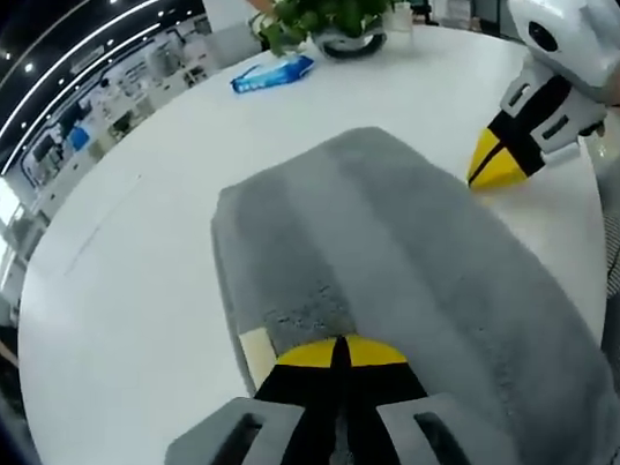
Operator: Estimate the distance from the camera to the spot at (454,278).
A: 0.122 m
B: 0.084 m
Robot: A
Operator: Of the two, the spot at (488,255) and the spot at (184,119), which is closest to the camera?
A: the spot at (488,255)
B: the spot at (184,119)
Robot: A
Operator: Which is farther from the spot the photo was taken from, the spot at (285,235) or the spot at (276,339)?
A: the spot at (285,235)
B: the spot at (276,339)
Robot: A
